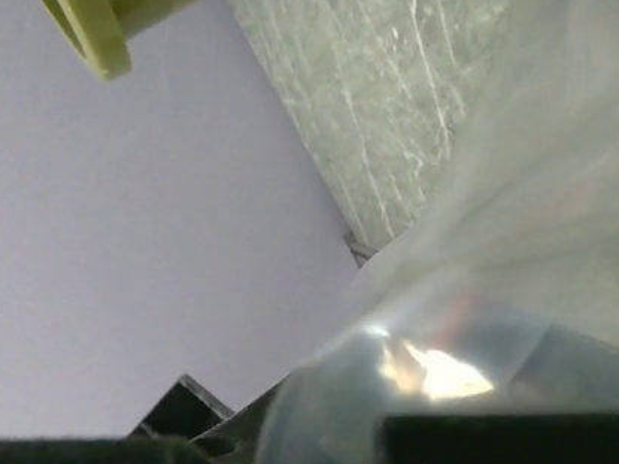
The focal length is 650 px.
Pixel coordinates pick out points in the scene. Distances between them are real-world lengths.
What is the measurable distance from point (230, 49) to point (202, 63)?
3.2 centimetres

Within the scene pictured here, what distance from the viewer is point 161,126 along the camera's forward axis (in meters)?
0.681

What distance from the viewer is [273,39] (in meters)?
0.604

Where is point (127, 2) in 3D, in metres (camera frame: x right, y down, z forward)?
(-0.049, -0.063, 0.187)

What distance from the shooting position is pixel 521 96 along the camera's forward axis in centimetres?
31.2

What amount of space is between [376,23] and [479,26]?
0.106 m

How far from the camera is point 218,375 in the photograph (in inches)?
29.00

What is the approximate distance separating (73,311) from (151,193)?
14.1 cm

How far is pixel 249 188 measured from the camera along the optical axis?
28.13 inches

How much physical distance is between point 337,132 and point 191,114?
177 mm

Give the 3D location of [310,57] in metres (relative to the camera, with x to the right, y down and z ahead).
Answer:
(0.003, -0.144, 0.541)

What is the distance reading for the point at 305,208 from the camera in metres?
0.735

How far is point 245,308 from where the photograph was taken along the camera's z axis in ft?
2.404

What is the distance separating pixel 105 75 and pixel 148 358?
1.782ft

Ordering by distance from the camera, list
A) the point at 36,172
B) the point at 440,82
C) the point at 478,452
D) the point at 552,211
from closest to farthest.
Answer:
the point at 478,452
the point at 552,211
the point at 440,82
the point at 36,172

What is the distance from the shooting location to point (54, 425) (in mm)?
693

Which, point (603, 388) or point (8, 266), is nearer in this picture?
point (603, 388)

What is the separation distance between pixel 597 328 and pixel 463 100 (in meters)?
0.155

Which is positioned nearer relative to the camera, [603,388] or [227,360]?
[603,388]

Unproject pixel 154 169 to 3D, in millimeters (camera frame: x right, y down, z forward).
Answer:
(-155, -64, 685)

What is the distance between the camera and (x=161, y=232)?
695 millimetres

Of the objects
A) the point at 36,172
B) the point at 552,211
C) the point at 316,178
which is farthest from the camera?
the point at 316,178

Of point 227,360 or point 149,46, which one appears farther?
point 227,360
